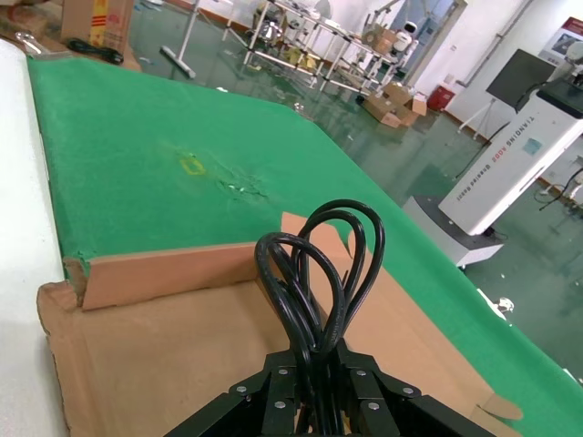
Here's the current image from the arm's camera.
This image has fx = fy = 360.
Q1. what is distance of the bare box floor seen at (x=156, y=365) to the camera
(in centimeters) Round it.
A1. 27 centimeters

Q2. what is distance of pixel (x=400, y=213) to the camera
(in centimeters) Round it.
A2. 71 centimeters

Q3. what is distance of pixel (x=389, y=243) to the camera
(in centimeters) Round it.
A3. 61 centimeters

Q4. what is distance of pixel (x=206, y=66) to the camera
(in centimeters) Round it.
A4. 341 centimeters

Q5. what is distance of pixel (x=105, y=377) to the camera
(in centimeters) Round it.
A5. 25 centimeters

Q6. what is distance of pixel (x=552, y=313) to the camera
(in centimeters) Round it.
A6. 255 centimeters

